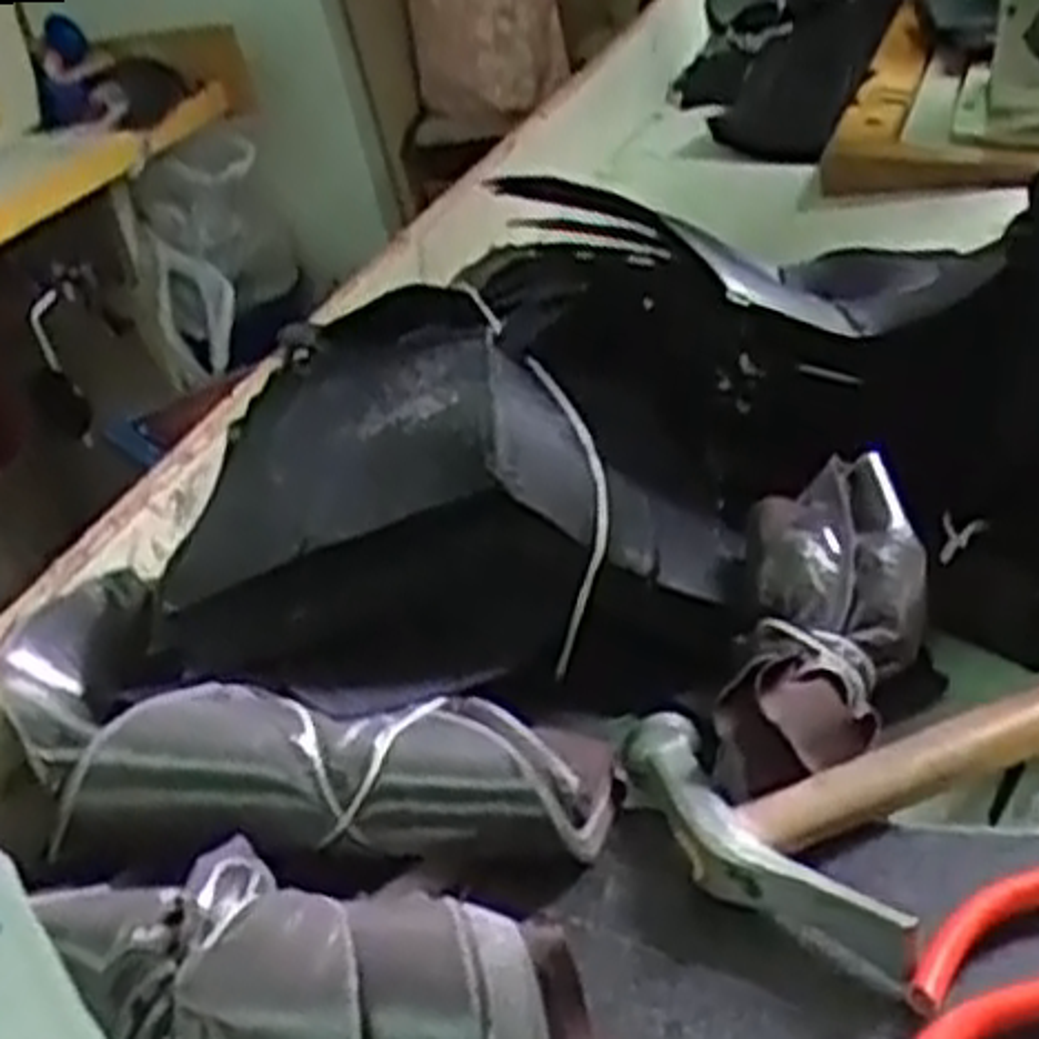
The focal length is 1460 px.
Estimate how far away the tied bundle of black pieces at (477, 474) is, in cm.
56.6
